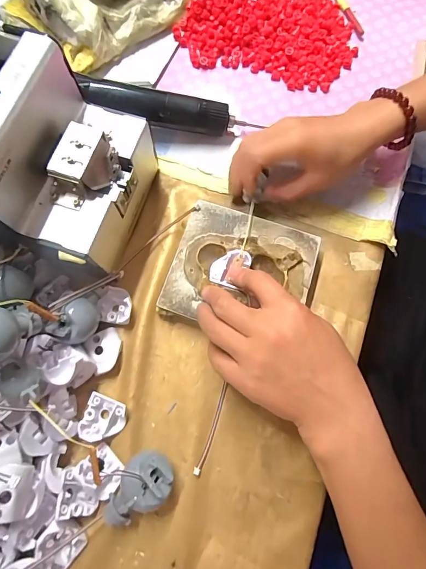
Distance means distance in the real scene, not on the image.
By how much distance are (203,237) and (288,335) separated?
122 millimetres

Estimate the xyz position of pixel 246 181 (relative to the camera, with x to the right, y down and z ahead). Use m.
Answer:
(0.028, -0.090, 0.299)

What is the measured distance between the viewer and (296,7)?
0.390 meters

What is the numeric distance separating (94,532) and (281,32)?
0.505 m

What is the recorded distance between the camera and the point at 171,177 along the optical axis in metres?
0.358

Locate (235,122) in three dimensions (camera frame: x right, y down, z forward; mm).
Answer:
(24, -169, 357)

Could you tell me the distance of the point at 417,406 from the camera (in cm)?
38.3

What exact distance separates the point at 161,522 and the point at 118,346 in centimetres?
13.2

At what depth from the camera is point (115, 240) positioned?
32.6 centimetres

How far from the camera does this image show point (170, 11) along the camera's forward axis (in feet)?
1.275

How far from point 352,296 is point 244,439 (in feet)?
0.500

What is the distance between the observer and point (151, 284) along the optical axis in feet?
1.088

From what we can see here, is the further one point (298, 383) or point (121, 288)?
point (121, 288)

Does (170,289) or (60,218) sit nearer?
(60,218)

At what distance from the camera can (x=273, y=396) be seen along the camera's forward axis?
242 millimetres

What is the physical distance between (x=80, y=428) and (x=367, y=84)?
0.443 m

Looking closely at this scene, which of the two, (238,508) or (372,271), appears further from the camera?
(372,271)

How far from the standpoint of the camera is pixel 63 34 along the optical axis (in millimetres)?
354

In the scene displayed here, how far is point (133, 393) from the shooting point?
31.2 centimetres

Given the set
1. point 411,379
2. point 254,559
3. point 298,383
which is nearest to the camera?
point 298,383

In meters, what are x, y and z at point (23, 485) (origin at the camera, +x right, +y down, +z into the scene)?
(-0.128, 0.132, 0.266)

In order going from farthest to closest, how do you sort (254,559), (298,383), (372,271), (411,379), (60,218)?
(411,379) > (372,271) > (254,559) > (60,218) > (298,383)

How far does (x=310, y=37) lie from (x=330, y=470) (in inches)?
16.55
